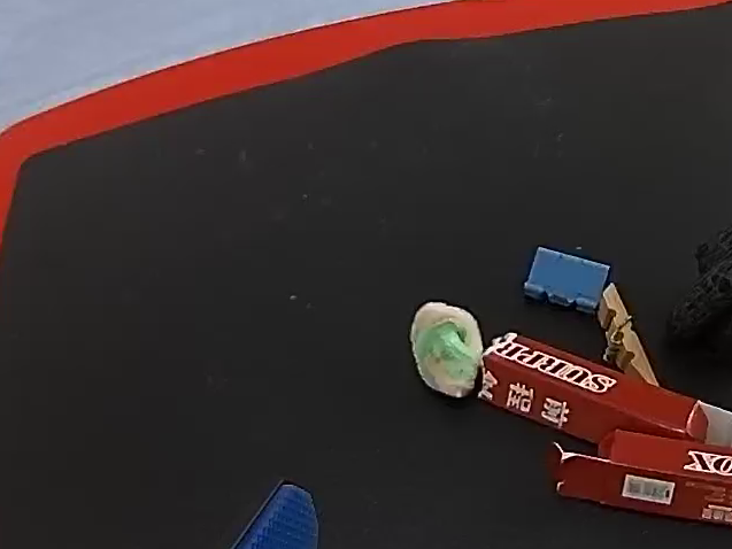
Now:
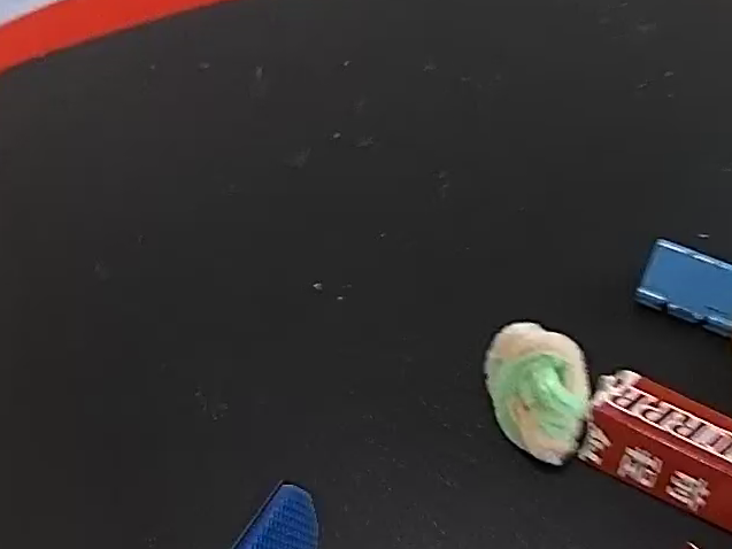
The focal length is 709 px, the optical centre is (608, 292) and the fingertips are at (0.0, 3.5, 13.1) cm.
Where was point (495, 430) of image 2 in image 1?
[416, 379]
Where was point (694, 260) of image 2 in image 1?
[565, 259]
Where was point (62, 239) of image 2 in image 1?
[93, 281]
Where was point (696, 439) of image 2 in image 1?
[558, 373]
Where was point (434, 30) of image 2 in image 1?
[379, 116]
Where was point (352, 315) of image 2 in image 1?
[311, 323]
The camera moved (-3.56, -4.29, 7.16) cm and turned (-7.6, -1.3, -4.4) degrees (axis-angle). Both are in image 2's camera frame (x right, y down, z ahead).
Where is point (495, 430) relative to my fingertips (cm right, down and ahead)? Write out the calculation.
In image 1: (416, 379)
Lens distortion: small
With the camera's turn undone = (416, 379) rotated by (7.6, 1.3, 4.4) degrees = (432, 270)
Shift in y = 270 - 430 = -160 px
Pixels from centre = 270 - 292 = -22 px
Depth = (focal length · move down - pixels from centre · move ahead) / shift = (709 · (-4.29) - (-22) · 7.16) / (-160) = (-3041.61 - (-157.52)) / (-160) = -2884.09 / (-160) = 18.0 cm
Right of the camera = (x - centre x) · depth / focal length = (495 - 608) · 18.0 / 709 = -2.9 cm
Down from the camera = (y - centre y) · depth / focal length = (430 - 292) · 18.0 / 709 = 3.5 cm
Offset = (right, down, depth) - fingertips = (-2.9, 3.5, 18.0) - (0.0, 3.5, 13.1) = (-2.9, 0.0, 4.9) cm
Is that point where the fingertips would close? no
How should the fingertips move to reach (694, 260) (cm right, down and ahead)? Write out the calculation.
In image 1: (565, 259)
Lens distortion: small
With the camera's turn undone = (565, 259) rotated by (7.6, 1.3, 4.4) degrees = (587, 161)
Shift in x = 587 - 694 = -107 px
Pixels from centre = 587 - 608 = -21 px
Depth = (focal length · move right - pixels from centre · move ahead) / shift = (709 · (-3.56) - (-21) · 7.16) / (-107) = (-2524.04 - (-150.36)) / (-107) = -2373.68 / (-107) = 22.2 cm
Right of the camera = (x - centre x) · depth / focal length = (694 - 608) · 22.2 / 709 = 2.7 cm
Down from the camera = (y - centre y) · depth / focal length = (260 - 292) · 22.2 / 709 = -1.0 cm
Offset = (right, down, depth) - fingertips = (2.7, -1.0, 22.2) - (0.0, 3.5, 13.1) = (2.7, -4.5, 9.1) cm
Is that point where the fingertips would close? no
